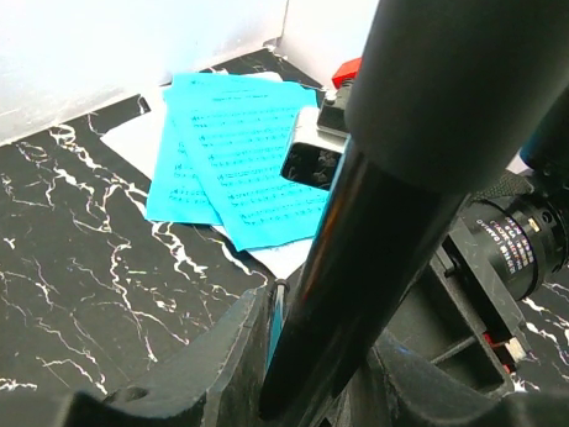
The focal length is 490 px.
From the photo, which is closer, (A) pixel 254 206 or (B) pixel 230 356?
(B) pixel 230 356

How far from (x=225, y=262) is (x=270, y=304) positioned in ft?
1.28

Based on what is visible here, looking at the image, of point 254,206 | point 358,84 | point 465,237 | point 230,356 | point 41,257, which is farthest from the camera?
point 254,206

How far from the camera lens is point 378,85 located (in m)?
0.06

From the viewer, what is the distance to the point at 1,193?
21.03 inches

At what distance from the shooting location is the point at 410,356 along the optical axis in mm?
94

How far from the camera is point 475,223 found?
22.3cm

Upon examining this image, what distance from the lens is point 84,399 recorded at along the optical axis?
33 millimetres

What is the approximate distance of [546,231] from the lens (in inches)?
8.90

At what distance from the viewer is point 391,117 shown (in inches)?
2.48

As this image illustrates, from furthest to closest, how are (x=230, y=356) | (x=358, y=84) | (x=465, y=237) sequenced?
(x=465, y=237) → (x=230, y=356) → (x=358, y=84)

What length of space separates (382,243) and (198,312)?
42.3cm

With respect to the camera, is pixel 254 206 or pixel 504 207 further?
pixel 254 206

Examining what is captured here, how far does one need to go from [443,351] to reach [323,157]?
0.362 ft

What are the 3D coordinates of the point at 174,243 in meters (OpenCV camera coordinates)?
(-0.118, 0.033, 0.530)

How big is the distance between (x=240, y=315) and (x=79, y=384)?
355 mm

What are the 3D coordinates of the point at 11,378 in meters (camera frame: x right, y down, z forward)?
(-0.228, 0.138, 0.405)

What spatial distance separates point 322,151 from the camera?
0.793ft

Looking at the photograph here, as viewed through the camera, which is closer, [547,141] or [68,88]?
[547,141]

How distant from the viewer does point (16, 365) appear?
1.355 feet

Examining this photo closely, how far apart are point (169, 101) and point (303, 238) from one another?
0.918 feet

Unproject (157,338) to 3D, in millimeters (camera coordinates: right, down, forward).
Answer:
(-118, 117, 451)

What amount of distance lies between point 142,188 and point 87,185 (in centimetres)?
6.0
